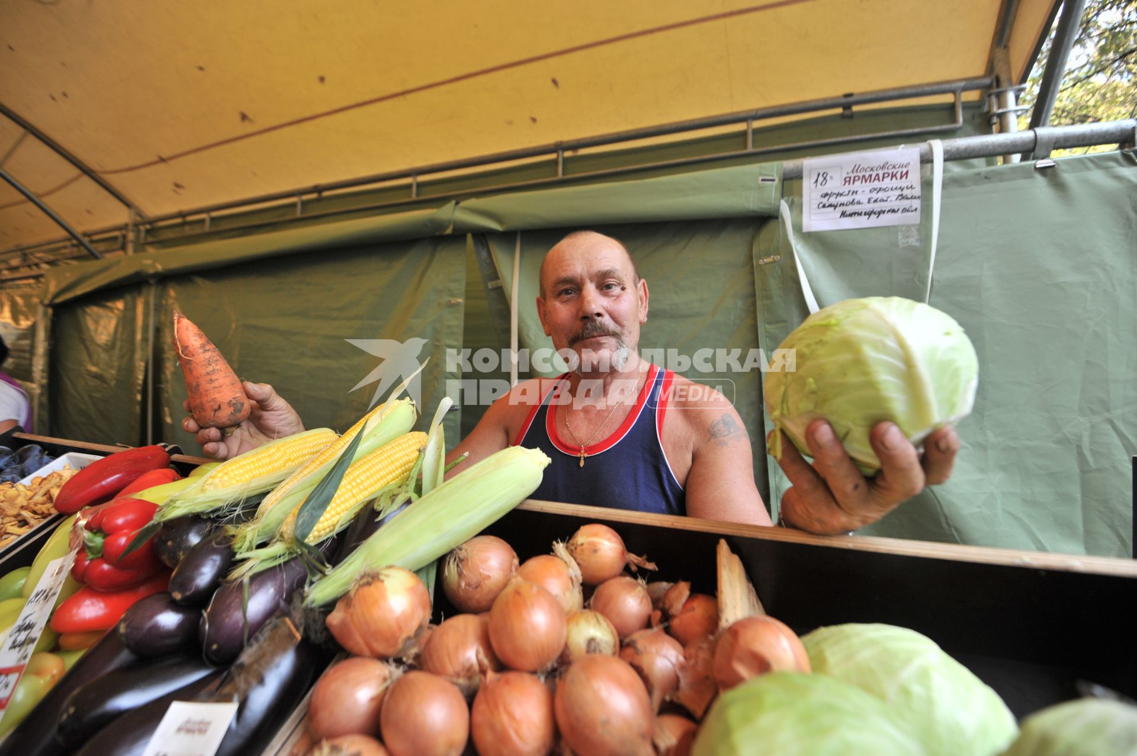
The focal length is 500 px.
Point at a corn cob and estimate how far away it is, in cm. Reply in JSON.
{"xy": [439, 520], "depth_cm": 37.9}
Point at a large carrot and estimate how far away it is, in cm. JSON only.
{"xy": [208, 379], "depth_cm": 64.5}
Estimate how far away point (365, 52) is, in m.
0.940
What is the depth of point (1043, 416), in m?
0.701
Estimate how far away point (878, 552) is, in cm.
32.9
